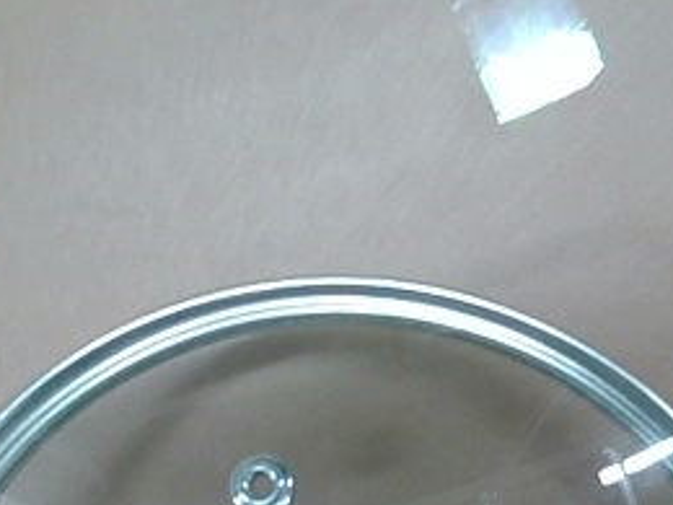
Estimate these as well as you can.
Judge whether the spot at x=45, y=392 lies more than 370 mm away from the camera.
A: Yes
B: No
B
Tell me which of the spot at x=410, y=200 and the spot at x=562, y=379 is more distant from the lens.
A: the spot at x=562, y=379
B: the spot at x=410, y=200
B
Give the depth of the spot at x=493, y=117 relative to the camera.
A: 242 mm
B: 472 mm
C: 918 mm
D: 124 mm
A
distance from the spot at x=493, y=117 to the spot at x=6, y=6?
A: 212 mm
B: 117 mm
B
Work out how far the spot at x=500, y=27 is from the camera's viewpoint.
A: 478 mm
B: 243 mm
B
